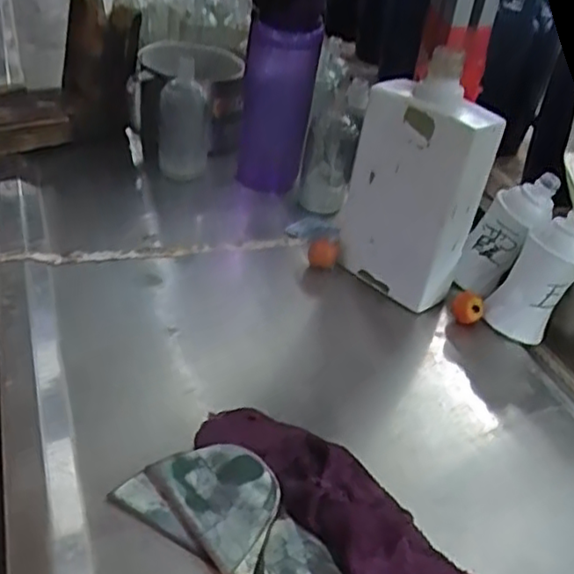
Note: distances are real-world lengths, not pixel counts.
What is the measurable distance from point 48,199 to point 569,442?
0.55 metres

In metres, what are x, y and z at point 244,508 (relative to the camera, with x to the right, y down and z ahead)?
(-0.024, 0.128, 0.380)

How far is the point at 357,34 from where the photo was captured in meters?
1.12

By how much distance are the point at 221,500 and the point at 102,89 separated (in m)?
0.58

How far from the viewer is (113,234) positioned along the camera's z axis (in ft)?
2.42

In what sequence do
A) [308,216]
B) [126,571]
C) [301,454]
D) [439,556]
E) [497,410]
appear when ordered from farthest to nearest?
[308,216] > [497,410] > [301,454] > [439,556] > [126,571]

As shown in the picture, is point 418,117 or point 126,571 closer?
point 126,571

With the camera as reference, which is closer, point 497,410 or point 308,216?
point 497,410

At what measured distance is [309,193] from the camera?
76.4 cm

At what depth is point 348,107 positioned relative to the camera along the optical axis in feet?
2.34

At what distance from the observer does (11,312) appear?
1.847 ft

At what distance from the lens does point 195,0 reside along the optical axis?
41.65 inches

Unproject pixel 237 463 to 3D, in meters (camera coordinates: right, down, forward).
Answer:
(-0.030, 0.108, 0.402)

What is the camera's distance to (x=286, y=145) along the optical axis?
29.00 inches

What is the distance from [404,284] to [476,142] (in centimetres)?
13.8

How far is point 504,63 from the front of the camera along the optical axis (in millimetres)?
798

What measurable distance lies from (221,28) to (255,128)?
0.39 metres

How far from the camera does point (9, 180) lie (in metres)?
0.70

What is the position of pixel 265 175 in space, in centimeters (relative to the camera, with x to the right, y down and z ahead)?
(-2.4, -12.2, 74.0)

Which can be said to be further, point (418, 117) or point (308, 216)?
point (308, 216)

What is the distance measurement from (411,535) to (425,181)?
0.29 metres

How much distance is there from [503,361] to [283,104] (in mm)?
340

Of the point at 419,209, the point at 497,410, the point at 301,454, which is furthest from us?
the point at 419,209
